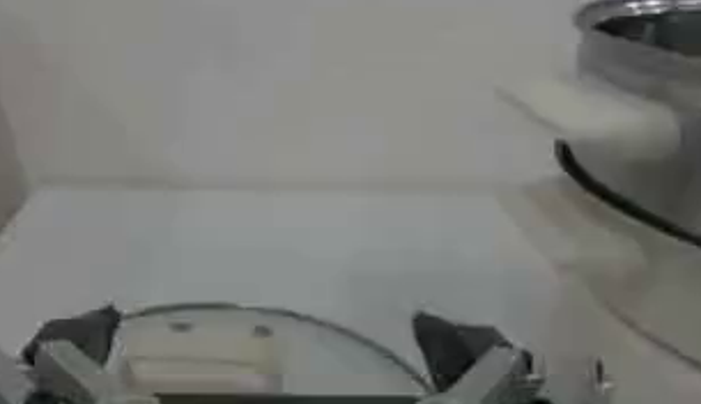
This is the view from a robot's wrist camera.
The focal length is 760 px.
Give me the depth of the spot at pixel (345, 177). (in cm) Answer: 75.2 centimeters.
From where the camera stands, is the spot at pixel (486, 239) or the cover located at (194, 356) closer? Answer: The cover located at (194, 356).
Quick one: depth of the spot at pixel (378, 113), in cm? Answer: 73.3 centimeters.
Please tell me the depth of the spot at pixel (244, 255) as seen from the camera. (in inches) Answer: 24.3 inches.
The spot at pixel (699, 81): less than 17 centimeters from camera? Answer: Nope.
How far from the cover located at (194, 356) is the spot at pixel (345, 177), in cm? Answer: 33.2 centimeters.
